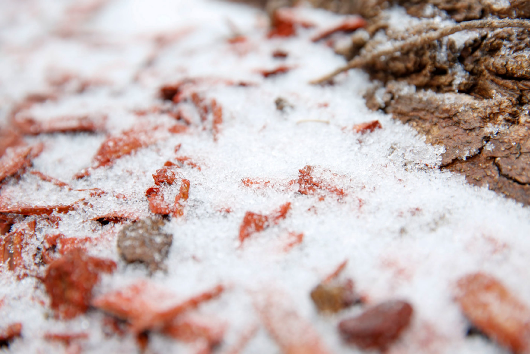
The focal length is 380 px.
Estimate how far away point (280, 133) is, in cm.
17.4
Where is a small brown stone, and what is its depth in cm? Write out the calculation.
Pixel: (145, 243)
Edges: (117, 238), (169, 247)
Span in pixels = sqrt((169 - 117)**2 + (247 - 238)**2) = 53 px
Real span ~ 1.7 cm
Distance from the camera = focal length * real span / span in pixels = 380 * 1.7 / 53 = 12.2 cm
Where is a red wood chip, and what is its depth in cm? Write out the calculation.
Pixel: (149, 304)
Edges: (92, 304), (222, 291)
Span in pixels = sqrt((222 - 92)**2 + (304 - 291)**2) = 131 px
Real span ~ 3.7 cm
Distance from the camera = focal length * real span / span in pixels = 380 * 3.7 / 131 = 10.7 cm
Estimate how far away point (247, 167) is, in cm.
15.7
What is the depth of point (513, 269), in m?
0.11
